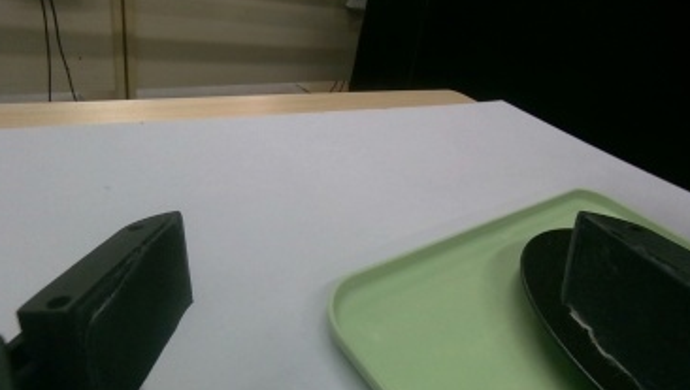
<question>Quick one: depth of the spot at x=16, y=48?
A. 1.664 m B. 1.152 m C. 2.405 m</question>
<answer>B. 1.152 m</answer>
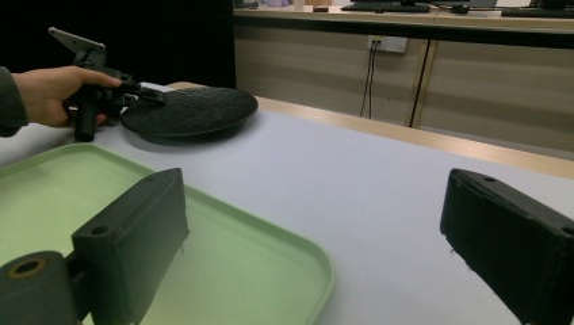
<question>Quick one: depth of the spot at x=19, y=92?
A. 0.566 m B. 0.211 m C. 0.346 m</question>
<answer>C. 0.346 m</answer>
